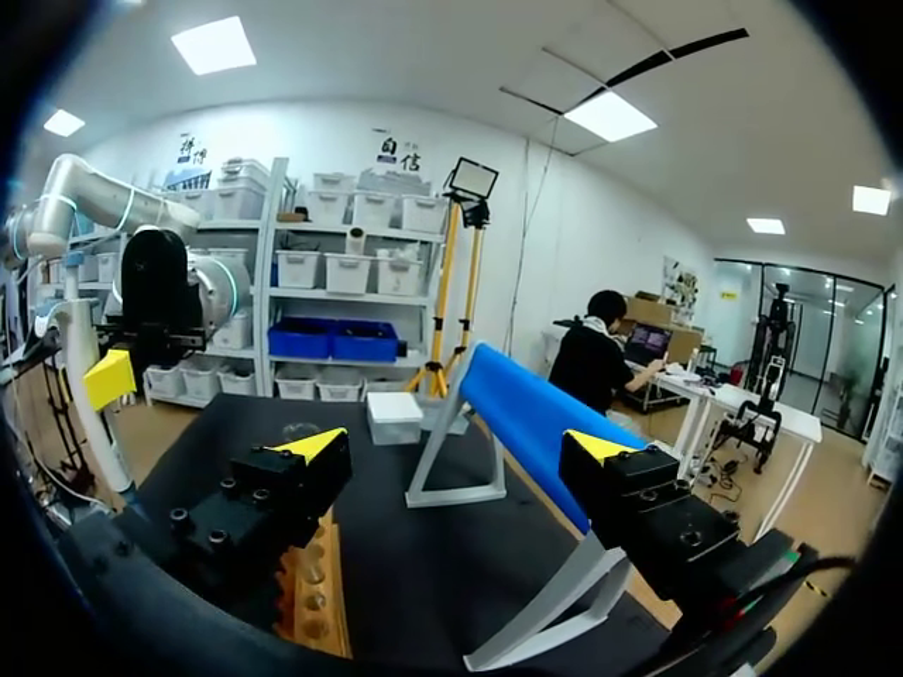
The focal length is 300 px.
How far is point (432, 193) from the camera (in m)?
2.284
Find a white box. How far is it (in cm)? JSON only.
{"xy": [392, 412], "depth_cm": 58.4}
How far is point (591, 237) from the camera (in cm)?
287.9
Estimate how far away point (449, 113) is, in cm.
216.6
